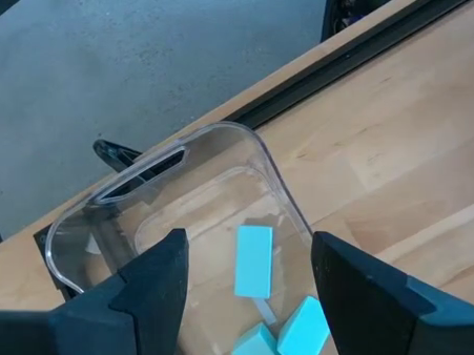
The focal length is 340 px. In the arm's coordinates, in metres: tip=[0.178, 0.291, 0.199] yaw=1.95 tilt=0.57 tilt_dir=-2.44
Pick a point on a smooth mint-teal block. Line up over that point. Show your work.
Smooth mint-teal block: pixel (254, 235)
Spot straight below the gripper: (275, 254)
Gap right in the image ≈ -0.018 m
Gap up in the image ≈ 0.017 m
Image right, in the arm's axes = (cos(yaw), sin(yaw)) = (cos(1.95), sin(1.95)) = (-0.370, 0.929)
Image up, in the arm's axes = (-sin(yaw), cos(yaw)) = (-0.929, -0.370)
Move = gap right · image right + gap up · image up = -0.018 · (-0.370, 0.929) + 0.017 · (-0.929, -0.370) = (-0.009, -0.023) m
Goal = tip + move = (0.178, 0.291) + (-0.009, -0.023) = (0.169, 0.268) m
Distance to move = √((-0.009)² + (-0.023)²) = 0.025 m
Already lined up (within 0.02 m)? 0.025 ≥ 0.02, so no
